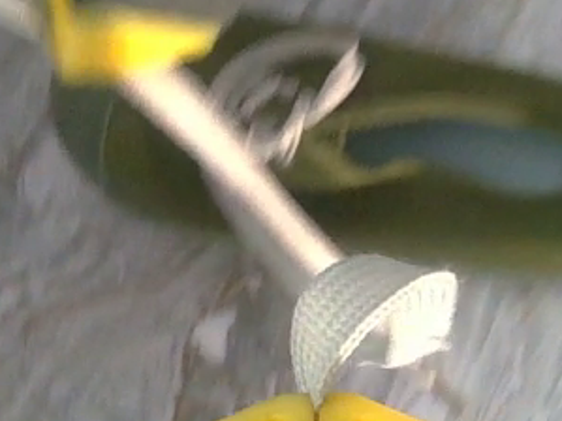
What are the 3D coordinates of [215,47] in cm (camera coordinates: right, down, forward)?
(-2.7, -6.7, 30.3)

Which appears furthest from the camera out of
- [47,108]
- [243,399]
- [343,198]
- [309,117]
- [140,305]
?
[47,108]

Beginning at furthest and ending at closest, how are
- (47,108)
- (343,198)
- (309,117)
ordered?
(47,108), (343,198), (309,117)

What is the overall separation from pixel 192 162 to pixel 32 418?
0.136 meters

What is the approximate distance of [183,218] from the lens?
0.299 m

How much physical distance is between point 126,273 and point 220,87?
10.6 centimetres

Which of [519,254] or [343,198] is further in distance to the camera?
[343,198]

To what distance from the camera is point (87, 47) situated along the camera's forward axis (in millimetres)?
163

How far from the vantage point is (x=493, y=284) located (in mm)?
289

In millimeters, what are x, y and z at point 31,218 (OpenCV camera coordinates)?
(-120, 4, 360)

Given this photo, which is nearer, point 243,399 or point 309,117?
point 309,117

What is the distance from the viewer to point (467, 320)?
11.36 inches

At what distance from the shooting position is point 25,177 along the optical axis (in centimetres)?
36.7

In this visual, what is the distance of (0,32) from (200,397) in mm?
226

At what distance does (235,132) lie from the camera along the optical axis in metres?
0.262

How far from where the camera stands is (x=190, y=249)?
13.04 inches

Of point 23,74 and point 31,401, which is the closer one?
point 31,401

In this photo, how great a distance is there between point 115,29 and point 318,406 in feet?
0.334

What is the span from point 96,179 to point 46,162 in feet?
0.207

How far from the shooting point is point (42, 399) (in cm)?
33.4

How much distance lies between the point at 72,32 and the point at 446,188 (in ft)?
0.491

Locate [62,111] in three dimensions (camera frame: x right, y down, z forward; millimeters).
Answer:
(-96, -44, 327)

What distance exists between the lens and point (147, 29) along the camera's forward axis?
161 mm
